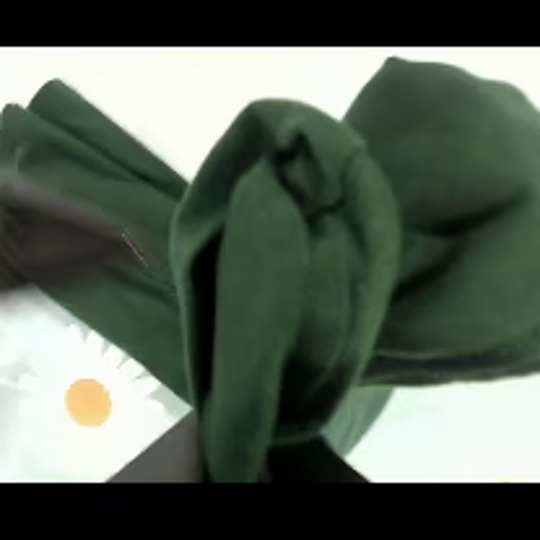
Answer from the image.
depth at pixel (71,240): 43.9 centimeters
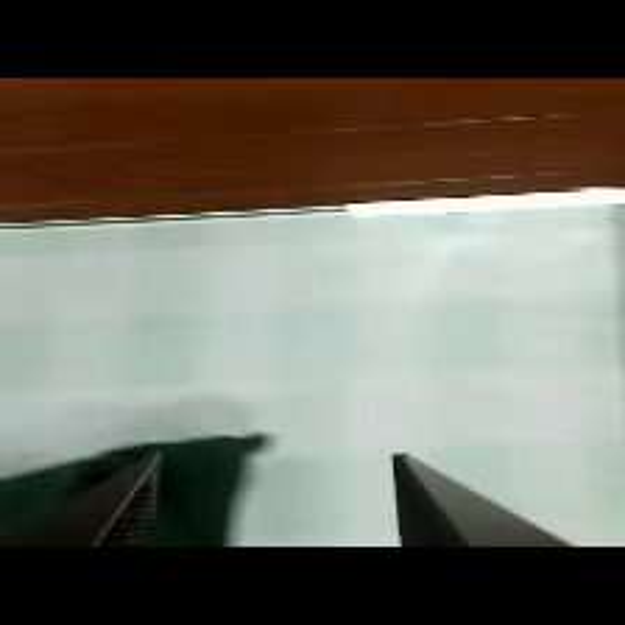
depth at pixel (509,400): 33.0 centimeters
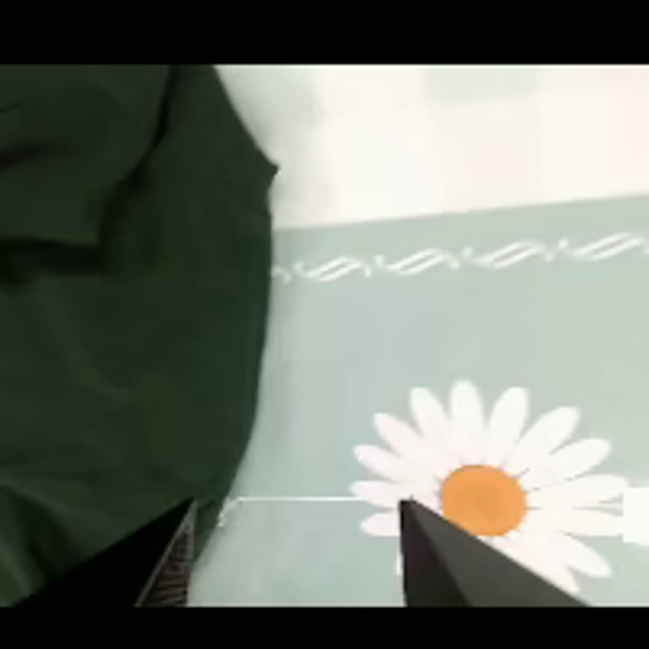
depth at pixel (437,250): 31.0 centimeters
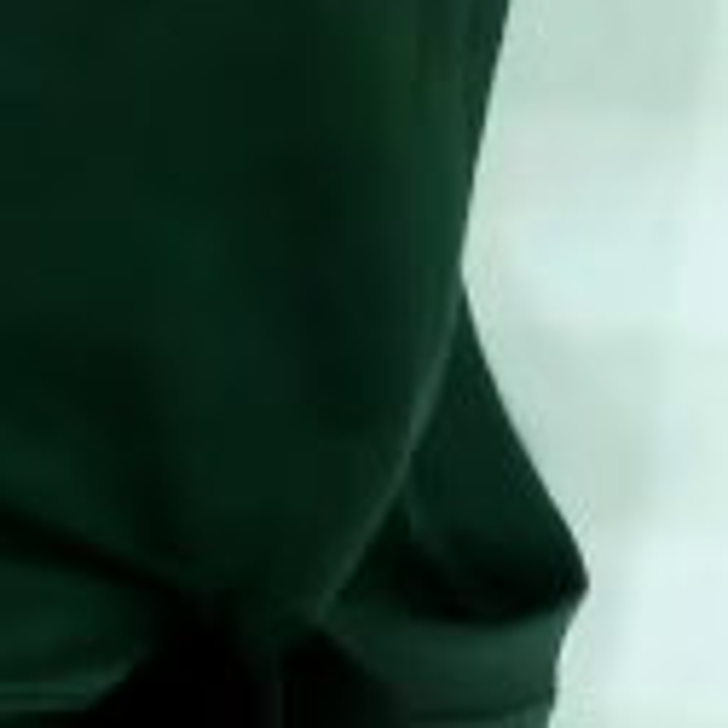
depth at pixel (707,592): 29.4 centimeters
